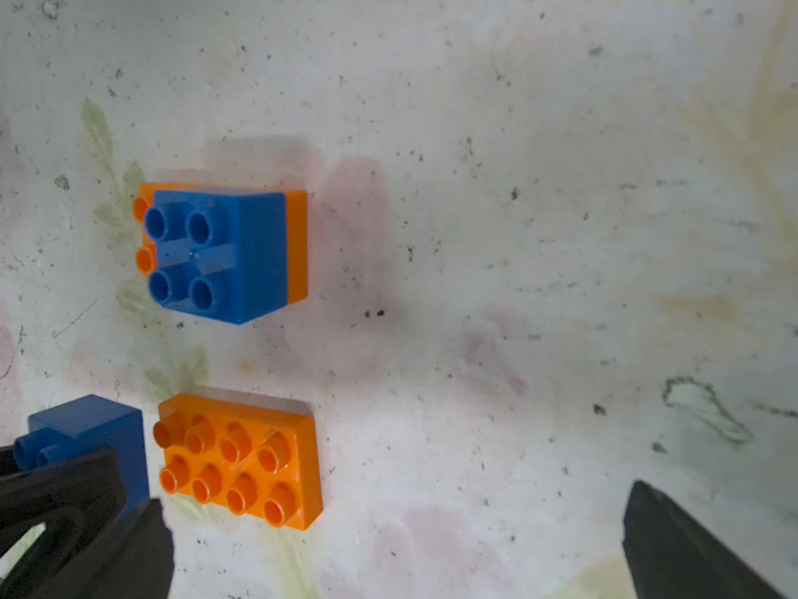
Operator: Operator question: is the blue square lego brick at pixel x=218, y=234 on the right of the gripper?
Robot: no
Operator: For the orange oblong brick at pixel x=261, y=469, what's the left/right correction for the gripper? Reply in plain English.
Robot: About 4.4cm to the left, I think.
Operator: How far to go forward till I'm level with the orange oblong brick at pixel x=261, y=469? Reply in plain English.
Robot: Around 4.6cm forward.
Operator: how far forward must the claw go to be level with the blue square lego brick at pixel x=218, y=234
Reply in plain English.
Robot: 4.5cm ahead.
